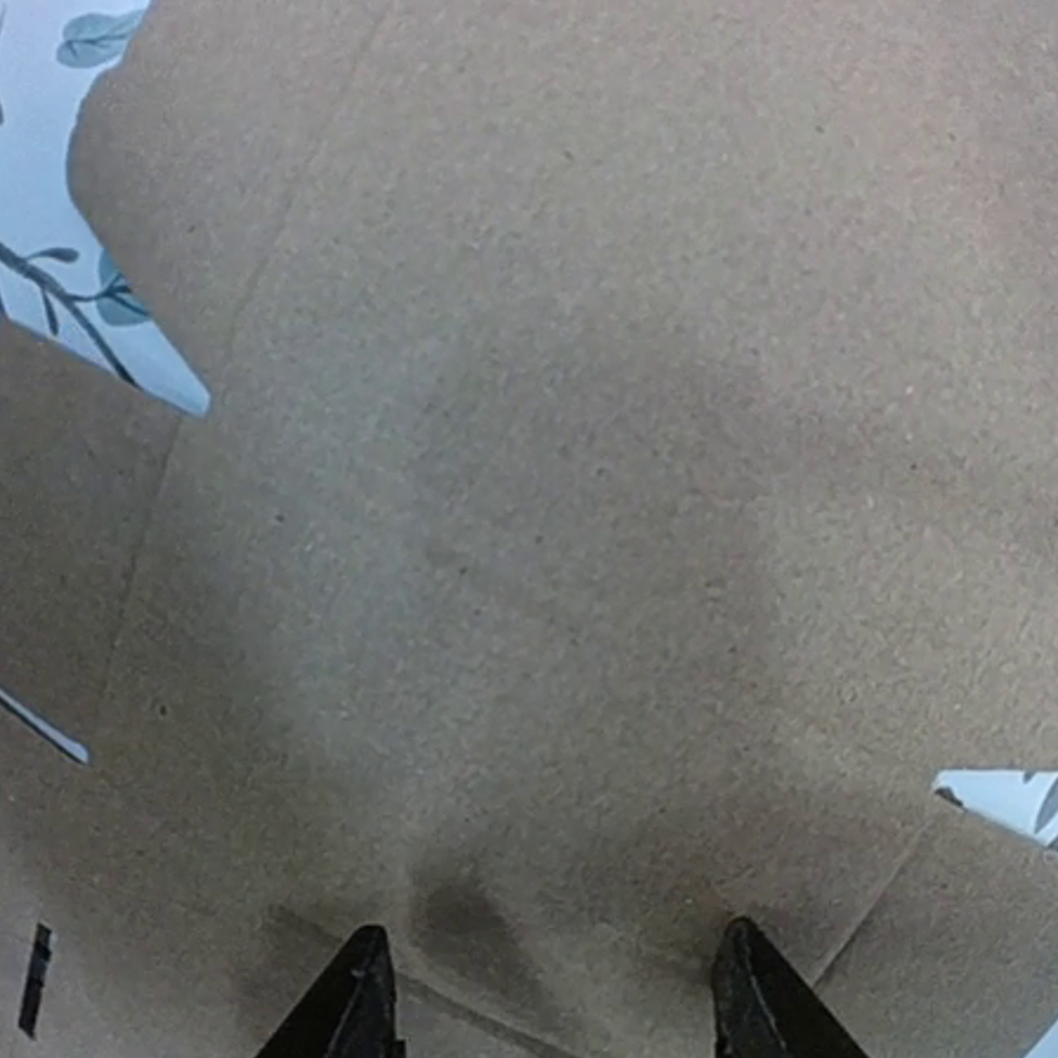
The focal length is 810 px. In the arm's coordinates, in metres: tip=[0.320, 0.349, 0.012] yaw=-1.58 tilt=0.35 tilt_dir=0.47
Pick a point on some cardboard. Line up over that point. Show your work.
Cardboard: at (747, 421)
Going straight down, the gripper lands at: (560, 938)
Offset right in the image: about 0.022 m
Offset up in the image: about 0.066 m
Image right, in the arm's axes = (cos(yaw), sin(yaw)) = (cos(-1.58), sin(-1.58)) = (-0.009, -1.000)
Image up, in the arm's axes = (-sin(yaw), cos(yaw)) = (1.000, -0.009)
Move = offset right * image right + offset up * image up = 0.022 * (-0.009, -1.000) + 0.066 * (1.000, -0.009) = (0.066, -0.023) m
New position = tip + move = (0.320, 0.349) + (0.066, -0.023) = (0.386, 0.326) m
Distance to move = sqrt(0.066^2 + (-0.023)^2) = 0.070 m
Lined up before moving (within 0.02 m)? 0.070 >= 0.02, so no
